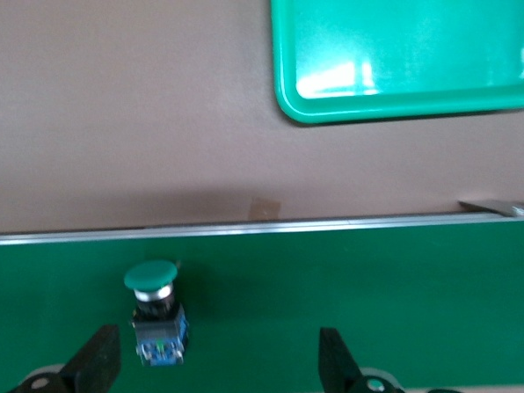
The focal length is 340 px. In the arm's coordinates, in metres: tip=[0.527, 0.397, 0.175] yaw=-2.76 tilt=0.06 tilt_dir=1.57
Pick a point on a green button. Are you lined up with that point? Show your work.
Green button: pixel (156, 312)
Going straight down, the gripper lands at: (233, 264)
Offset right in the picture ~ -0.054 m
Offset up in the picture ~ -0.026 m
Picture right, in the arm's axes = (cos(yaw), sin(yaw)) = (cos(-2.76), sin(-2.76)) = (-0.928, -0.372)
Picture up, in the arm's axes = (-sin(yaw), cos(yaw)) = (0.372, -0.928)
Move = offset right * picture right + offset up * picture up = -0.054 * (-0.928, -0.372) + (-0.026) * (0.372, -0.928) = (0.040, 0.044) m
Goal = tip + move = (0.527, 0.397) + (0.040, 0.044) = (0.567, 0.441) m
Length of the move = sqrt(0.040**2 + 0.044**2) = 0.059 m
Lined up (within 0.02 m)? 0.059 >= 0.02, so no
